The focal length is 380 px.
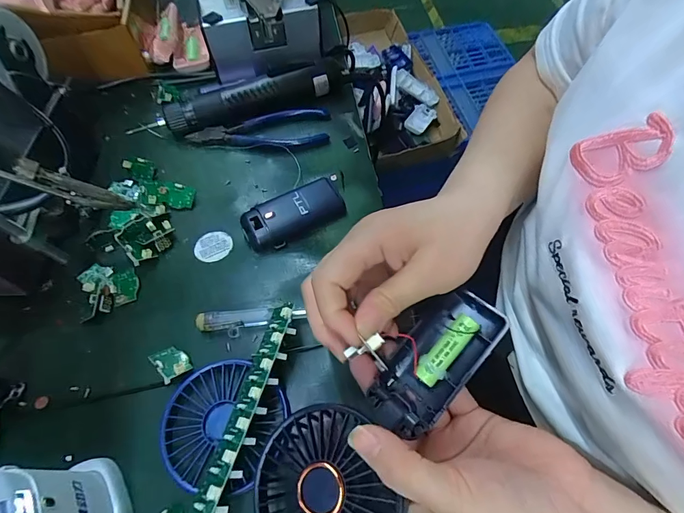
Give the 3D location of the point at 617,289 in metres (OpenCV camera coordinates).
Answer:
(0.148, 0.018, 0.206)

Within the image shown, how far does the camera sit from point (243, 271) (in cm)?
33.7

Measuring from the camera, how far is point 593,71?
234mm

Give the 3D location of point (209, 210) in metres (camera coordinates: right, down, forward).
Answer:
(-0.128, -0.045, 0.373)

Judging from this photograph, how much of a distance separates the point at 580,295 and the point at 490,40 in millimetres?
1035

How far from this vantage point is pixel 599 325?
0.209 m

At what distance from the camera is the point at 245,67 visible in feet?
1.442

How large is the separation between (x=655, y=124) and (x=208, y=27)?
389 mm

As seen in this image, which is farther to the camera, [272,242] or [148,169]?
[148,169]

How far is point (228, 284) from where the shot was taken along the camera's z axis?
0.332m

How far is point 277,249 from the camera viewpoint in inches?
13.55

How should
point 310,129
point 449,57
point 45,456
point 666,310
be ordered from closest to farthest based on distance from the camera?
point 666,310
point 45,456
point 310,129
point 449,57

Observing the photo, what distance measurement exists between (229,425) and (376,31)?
105.9 cm

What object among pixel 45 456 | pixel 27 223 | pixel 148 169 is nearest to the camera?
pixel 45 456

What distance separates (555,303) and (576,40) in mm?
196

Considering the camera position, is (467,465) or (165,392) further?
(165,392)

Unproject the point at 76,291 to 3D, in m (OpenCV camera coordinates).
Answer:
(-0.225, 0.030, 0.325)

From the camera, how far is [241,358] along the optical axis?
0.300m

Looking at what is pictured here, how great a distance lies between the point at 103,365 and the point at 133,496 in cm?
10.0

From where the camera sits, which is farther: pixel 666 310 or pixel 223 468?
pixel 223 468

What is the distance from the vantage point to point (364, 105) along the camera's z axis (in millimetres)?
870

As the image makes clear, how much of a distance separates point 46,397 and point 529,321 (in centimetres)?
37.7

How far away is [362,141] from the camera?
1.369 ft
